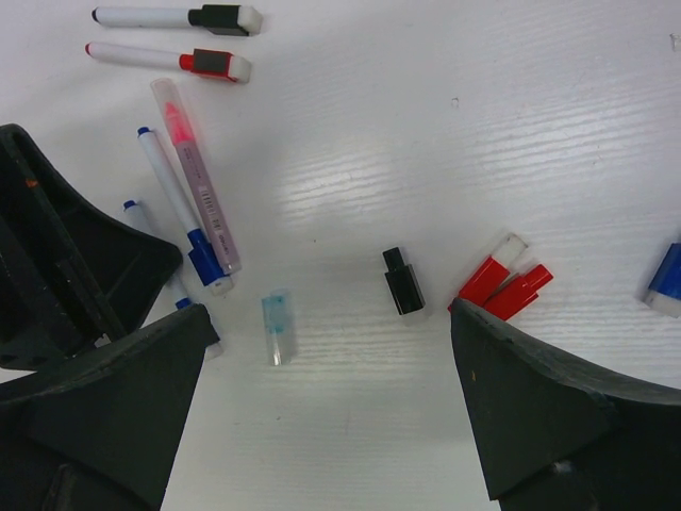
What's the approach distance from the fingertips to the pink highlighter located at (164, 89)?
The pink highlighter is 152 mm ahead.
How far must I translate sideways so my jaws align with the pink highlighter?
Something like 98 mm left.
